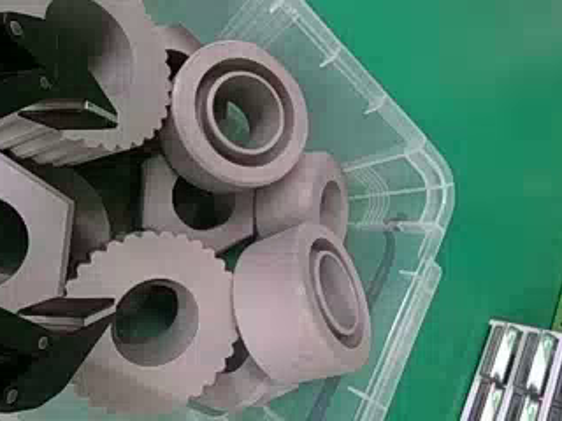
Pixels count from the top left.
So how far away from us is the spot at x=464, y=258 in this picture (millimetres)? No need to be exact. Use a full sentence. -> The spot at x=464, y=258 sits 526 mm from the camera.
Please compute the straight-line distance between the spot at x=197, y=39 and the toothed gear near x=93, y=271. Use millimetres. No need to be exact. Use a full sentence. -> The actual distance between the spot at x=197, y=39 and the toothed gear near x=93, y=271 is close to 187 mm.
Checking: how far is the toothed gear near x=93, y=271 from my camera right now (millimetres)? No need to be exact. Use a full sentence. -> As far as I can tell, the toothed gear near x=93, y=271 is 200 mm from the camera.
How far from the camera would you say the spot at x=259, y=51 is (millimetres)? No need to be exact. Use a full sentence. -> The distance between the lens and the spot at x=259, y=51 is 256 mm.
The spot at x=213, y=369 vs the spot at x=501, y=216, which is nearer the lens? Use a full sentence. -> Between the spot at x=213, y=369 and the spot at x=501, y=216, the lens is nearest to the spot at x=213, y=369.
